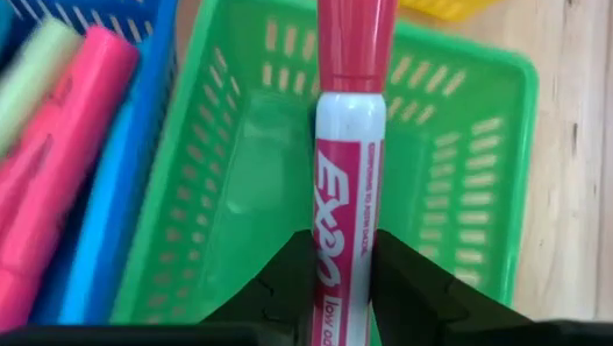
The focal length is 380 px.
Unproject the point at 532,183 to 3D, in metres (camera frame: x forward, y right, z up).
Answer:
(0.183, 0.111, -0.005)

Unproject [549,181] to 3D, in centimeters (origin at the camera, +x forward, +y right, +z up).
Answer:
(18.4, 12.1, -0.4)

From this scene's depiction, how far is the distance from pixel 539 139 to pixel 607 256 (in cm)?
6.7

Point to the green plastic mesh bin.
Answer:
[458,181]

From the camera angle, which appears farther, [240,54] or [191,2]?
[191,2]

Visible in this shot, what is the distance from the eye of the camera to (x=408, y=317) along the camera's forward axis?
0.232ft

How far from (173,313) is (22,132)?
9.1 cm

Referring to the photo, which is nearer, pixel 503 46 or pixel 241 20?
pixel 241 20

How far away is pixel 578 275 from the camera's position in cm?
17.8

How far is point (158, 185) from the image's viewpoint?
0.108 meters

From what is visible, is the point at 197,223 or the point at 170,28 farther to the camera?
the point at 197,223

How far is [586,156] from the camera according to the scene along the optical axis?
18.8 cm

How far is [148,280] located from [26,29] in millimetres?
125

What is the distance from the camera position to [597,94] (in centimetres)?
19.5

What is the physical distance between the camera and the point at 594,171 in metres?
0.188

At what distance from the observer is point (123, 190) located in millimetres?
110

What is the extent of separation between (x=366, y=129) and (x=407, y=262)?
0.100ft

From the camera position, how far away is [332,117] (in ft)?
0.280
